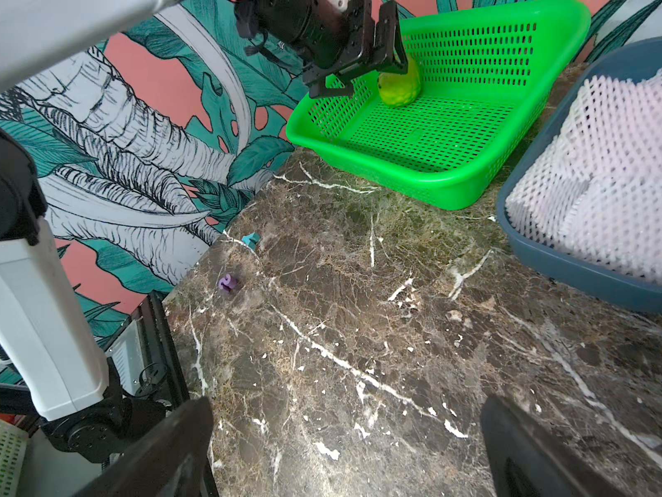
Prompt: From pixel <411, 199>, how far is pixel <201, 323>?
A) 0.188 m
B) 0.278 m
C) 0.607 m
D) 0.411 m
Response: D

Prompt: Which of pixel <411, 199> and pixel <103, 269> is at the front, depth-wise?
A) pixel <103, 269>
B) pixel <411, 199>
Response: B

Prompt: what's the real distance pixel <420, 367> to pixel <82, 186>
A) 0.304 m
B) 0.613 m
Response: B

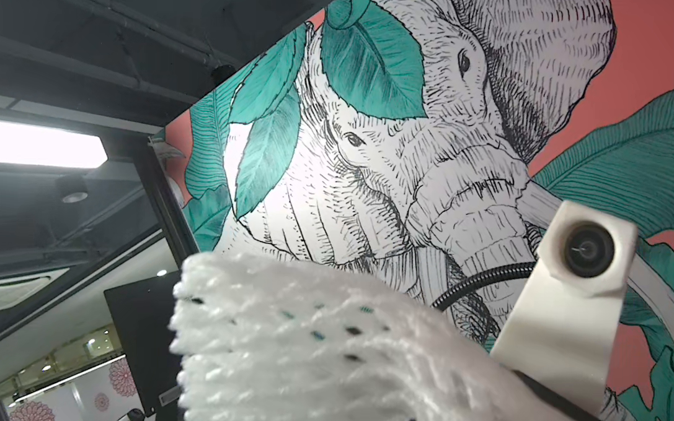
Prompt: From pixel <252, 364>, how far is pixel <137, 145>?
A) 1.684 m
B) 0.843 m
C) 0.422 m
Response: B

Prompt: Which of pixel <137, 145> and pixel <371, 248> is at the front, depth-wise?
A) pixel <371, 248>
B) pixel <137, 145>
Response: A

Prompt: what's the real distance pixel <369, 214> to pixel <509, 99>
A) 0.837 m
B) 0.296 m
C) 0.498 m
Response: B

